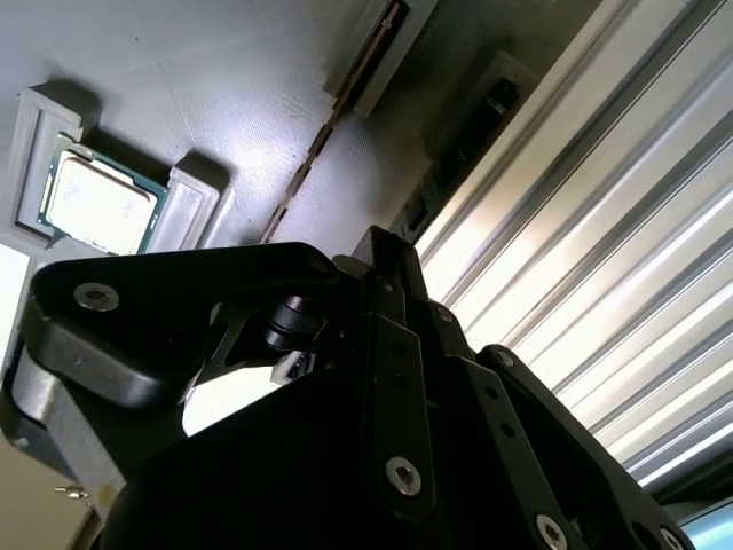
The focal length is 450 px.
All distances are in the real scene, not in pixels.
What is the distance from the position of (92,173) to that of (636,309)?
22.4 centimetres

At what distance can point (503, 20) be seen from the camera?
0.446 feet

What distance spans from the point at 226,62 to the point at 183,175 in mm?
39

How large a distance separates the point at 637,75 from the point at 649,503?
13.4cm

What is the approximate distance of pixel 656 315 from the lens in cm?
20.2

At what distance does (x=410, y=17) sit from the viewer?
11.9 centimetres

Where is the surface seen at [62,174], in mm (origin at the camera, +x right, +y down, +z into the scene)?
(-101, -33, 150)

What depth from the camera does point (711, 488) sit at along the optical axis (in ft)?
0.868

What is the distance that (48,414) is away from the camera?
0.234ft

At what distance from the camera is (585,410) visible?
0.235 m

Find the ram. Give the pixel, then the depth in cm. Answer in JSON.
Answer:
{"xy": [332, 126], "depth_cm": 15.2}

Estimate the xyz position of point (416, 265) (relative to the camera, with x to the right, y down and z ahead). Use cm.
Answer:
(1.6, -0.3, 14.1)

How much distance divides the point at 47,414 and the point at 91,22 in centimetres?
12.3

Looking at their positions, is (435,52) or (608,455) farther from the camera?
(435,52)

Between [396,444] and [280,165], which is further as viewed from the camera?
[280,165]

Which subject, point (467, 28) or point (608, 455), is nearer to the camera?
point (608, 455)

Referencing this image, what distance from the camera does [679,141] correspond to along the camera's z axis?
6.34 inches

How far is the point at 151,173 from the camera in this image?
16.2cm
